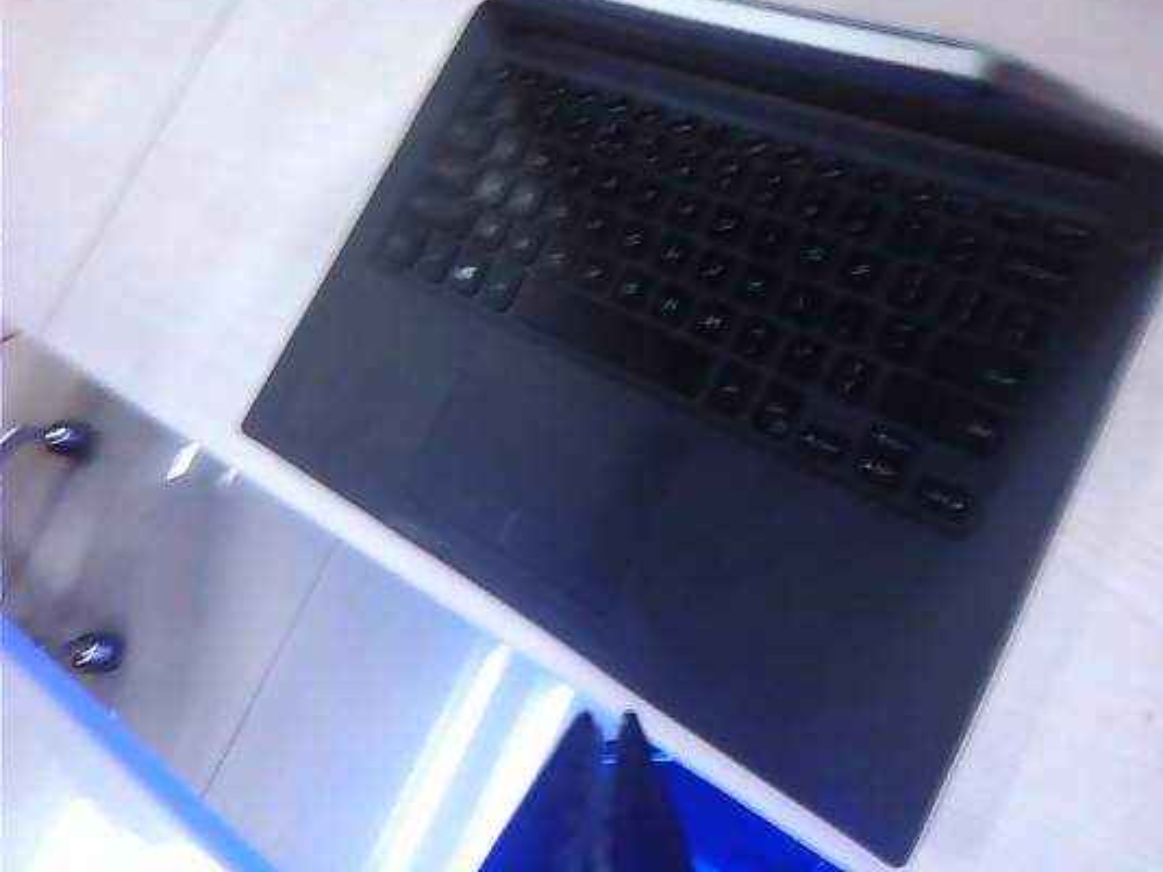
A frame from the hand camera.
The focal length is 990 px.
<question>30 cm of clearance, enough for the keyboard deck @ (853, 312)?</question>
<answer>yes</answer>
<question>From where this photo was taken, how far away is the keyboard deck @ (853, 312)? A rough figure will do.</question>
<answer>I'd estimate 13 in.</answer>
